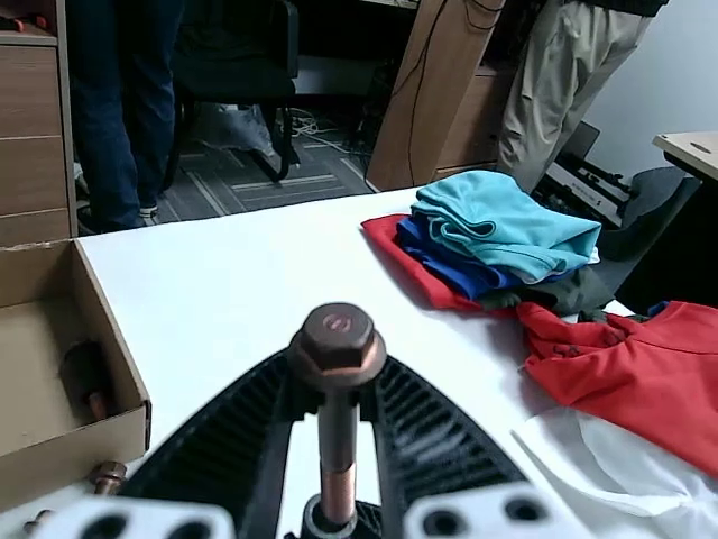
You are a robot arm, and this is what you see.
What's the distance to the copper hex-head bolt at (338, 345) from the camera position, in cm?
11.4 cm from the camera.

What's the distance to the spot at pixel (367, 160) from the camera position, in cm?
259.4 cm from the camera.

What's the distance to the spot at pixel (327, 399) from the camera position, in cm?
11.8 cm from the camera.

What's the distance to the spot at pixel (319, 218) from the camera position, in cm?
56.4 cm from the camera.

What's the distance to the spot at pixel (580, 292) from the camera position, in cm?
53.5 cm from the camera.

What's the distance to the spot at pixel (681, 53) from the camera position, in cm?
233.8 cm from the camera.

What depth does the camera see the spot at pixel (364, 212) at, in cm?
59.9 cm.

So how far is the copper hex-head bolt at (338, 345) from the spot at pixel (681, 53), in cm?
Around 286.7 cm.

